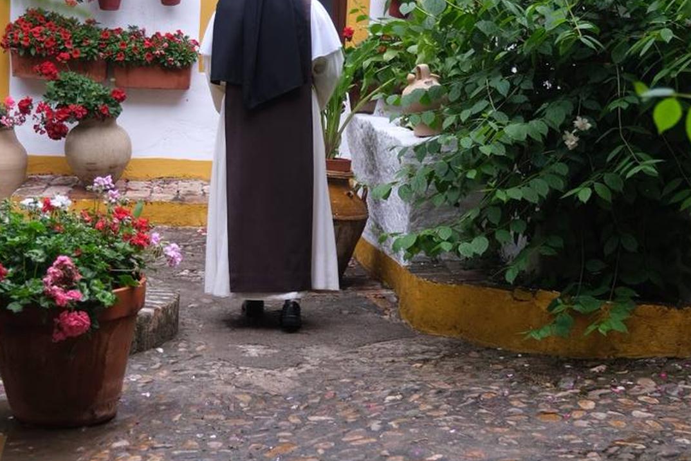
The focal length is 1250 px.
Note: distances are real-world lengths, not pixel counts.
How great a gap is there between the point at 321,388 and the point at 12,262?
133 centimetres

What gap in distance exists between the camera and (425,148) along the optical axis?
545 centimetres

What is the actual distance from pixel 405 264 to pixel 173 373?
1574 mm

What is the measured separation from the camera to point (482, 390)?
481 centimetres

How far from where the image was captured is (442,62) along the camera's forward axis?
5.81 meters

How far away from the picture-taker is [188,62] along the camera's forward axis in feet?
29.5

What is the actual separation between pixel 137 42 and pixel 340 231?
297 cm

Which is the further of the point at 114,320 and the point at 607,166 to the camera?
the point at 607,166

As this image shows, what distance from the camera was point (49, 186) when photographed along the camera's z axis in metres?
8.67

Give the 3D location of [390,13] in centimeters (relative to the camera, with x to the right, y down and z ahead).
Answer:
(32, -153, 876)

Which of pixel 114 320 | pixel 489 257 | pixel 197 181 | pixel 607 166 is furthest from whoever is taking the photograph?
pixel 197 181

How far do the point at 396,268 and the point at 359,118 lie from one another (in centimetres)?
145

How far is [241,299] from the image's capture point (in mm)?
6520

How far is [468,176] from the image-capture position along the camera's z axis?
5.06 metres

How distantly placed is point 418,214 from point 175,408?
2.23 m

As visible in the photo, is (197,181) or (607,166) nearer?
(607,166)

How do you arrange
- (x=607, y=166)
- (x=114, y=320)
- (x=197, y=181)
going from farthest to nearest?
(x=197, y=181) > (x=607, y=166) > (x=114, y=320)

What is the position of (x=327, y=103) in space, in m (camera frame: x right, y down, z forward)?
(-0.10, -0.67, 6.58)

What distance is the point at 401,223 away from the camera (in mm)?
6654

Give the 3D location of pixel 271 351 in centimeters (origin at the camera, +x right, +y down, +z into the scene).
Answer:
(-32, 53, 550)

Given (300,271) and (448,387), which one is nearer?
(448,387)

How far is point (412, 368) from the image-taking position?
16.9 ft

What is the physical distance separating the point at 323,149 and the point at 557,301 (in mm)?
1403
